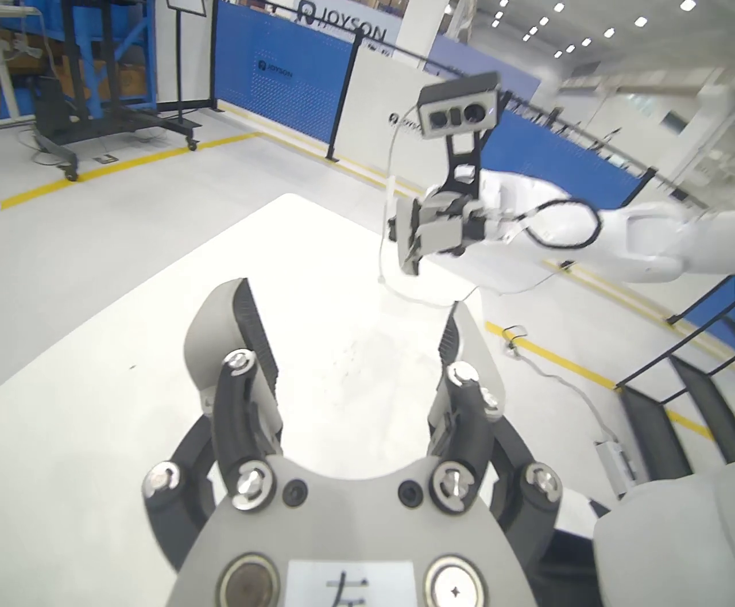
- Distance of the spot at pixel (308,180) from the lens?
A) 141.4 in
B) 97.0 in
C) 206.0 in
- B
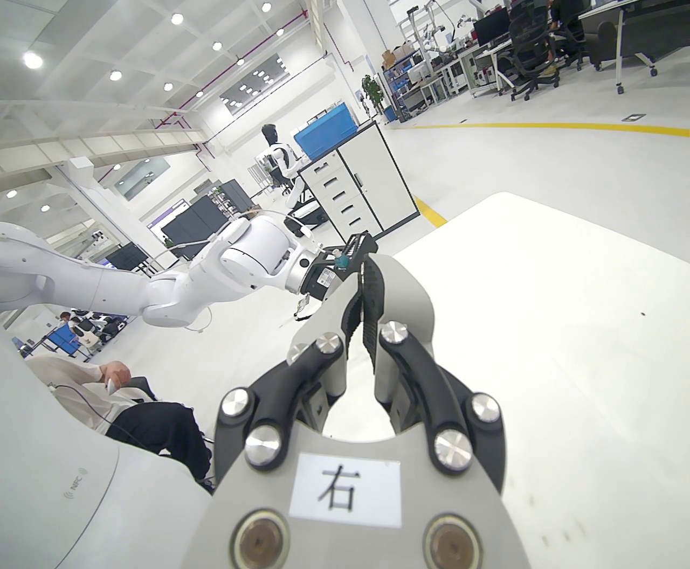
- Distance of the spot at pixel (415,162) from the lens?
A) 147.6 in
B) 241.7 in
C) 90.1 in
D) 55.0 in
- A
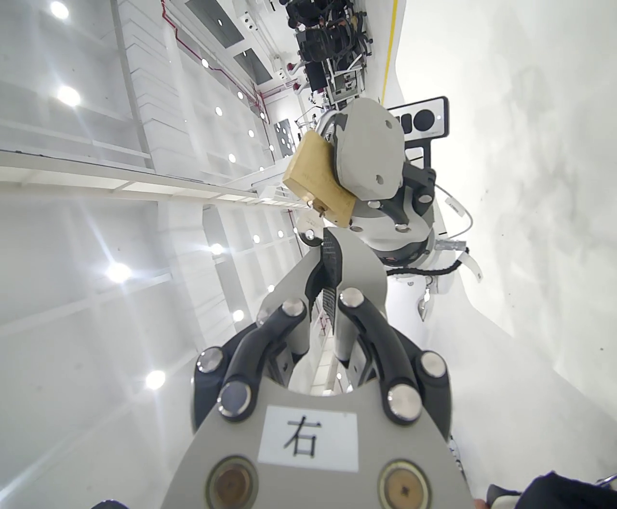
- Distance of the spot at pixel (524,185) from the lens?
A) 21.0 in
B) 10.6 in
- B
